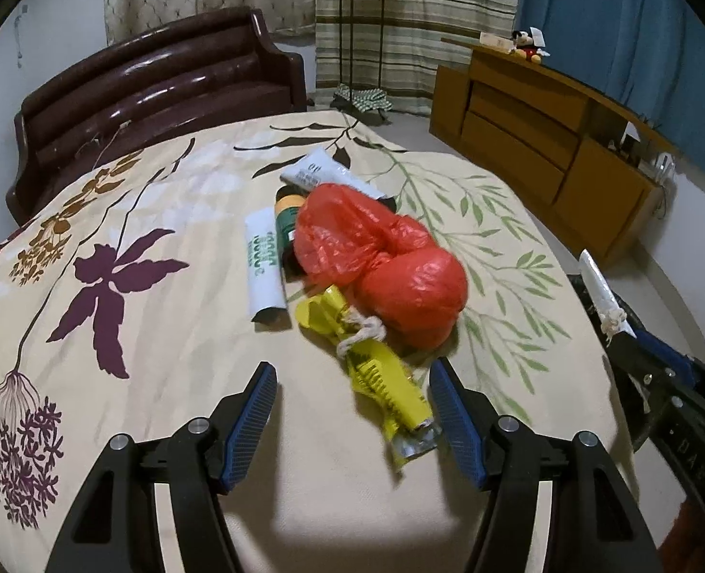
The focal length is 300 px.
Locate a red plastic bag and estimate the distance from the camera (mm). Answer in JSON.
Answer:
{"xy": [382, 253], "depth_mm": 136}

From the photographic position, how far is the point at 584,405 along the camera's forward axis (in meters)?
0.111

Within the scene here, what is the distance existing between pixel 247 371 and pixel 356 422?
0.183 ft

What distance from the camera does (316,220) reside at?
0.470 ft

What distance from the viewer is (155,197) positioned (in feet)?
0.721

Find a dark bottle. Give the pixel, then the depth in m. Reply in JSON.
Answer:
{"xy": [285, 215], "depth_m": 0.168}

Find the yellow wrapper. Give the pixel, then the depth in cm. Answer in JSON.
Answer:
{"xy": [382, 384], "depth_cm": 10.8}

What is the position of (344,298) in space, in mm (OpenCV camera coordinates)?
(-4, 5, 132)

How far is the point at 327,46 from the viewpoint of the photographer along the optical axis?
63.40 inches

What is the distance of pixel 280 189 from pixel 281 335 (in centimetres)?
10.7

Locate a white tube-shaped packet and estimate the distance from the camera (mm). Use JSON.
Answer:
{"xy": [264, 263], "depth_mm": 155}

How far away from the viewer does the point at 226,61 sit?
4.729 feet

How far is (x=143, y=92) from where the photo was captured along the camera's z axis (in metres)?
1.207

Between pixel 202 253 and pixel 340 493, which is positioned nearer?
pixel 340 493

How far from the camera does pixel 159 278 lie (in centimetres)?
16.0

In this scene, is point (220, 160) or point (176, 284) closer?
point (176, 284)

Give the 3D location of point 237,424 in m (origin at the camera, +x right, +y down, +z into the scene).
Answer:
(-0.034, 0.041, 0.076)

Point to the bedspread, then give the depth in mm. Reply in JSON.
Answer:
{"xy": [166, 335], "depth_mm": 137}

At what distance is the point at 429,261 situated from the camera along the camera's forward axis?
121 mm

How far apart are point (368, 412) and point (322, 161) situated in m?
0.170

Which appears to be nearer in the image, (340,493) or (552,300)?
(340,493)

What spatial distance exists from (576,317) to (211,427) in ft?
0.641
